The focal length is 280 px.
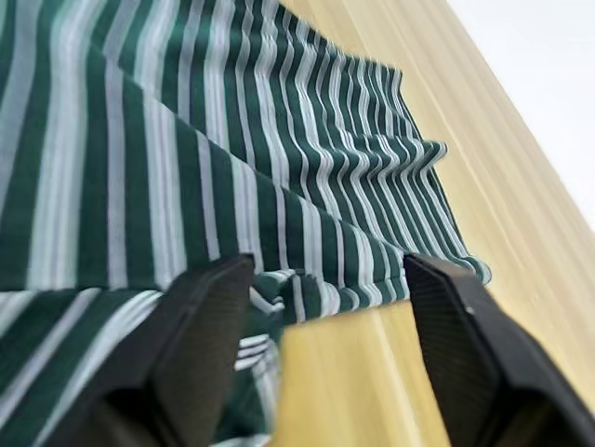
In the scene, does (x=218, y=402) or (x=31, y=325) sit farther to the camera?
(x=31, y=325)

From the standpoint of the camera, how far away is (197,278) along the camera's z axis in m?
0.071

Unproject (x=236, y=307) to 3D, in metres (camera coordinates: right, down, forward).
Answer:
(-0.020, 0.021, 0.085)

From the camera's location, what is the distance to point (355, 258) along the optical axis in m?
0.189

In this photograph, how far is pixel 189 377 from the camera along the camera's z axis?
0.060m

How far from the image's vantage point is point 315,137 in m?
0.227

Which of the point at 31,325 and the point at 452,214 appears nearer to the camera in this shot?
the point at 31,325

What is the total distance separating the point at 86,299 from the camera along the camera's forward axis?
0.372 ft

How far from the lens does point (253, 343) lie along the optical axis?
139 millimetres

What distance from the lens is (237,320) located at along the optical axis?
0.087 meters

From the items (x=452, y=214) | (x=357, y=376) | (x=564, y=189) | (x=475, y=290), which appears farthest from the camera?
(x=564, y=189)

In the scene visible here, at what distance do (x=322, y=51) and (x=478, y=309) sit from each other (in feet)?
0.914

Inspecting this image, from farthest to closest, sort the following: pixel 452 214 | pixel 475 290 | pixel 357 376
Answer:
pixel 452 214
pixel 357 376
pixel 475 290

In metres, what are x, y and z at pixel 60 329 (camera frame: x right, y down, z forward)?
(-0.092, 0.035, 0.107)

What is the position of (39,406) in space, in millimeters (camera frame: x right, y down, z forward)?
(-90, 57, 94)

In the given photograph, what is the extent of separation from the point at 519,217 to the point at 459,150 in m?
0.132

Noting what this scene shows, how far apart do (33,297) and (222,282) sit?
3.38 inches

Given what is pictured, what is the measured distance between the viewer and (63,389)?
0.099 meters

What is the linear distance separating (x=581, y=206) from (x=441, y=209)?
1.426ft

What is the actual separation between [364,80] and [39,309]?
12.49 inches

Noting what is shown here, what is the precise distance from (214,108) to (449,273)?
177 millimetres

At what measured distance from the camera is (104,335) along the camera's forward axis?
0.362 ft

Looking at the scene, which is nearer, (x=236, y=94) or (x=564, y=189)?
(x=236, y=94)
